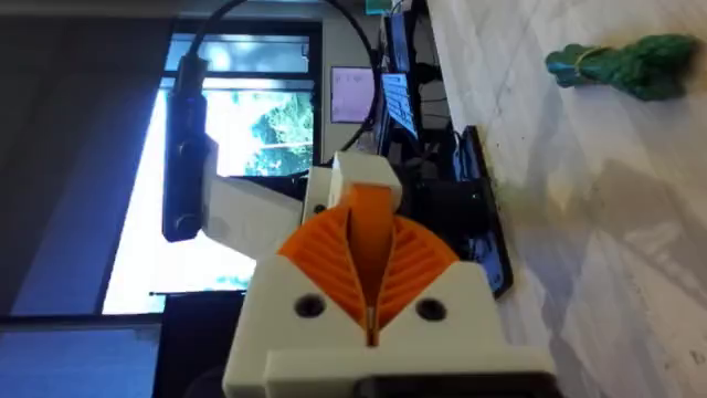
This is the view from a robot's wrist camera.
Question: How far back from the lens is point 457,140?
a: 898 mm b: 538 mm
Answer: b

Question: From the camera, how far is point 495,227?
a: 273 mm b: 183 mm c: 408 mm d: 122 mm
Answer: c

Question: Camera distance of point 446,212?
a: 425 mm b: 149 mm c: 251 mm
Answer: a

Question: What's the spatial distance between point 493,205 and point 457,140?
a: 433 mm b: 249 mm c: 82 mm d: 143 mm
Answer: d

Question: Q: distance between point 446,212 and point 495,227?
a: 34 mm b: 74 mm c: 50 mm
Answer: c

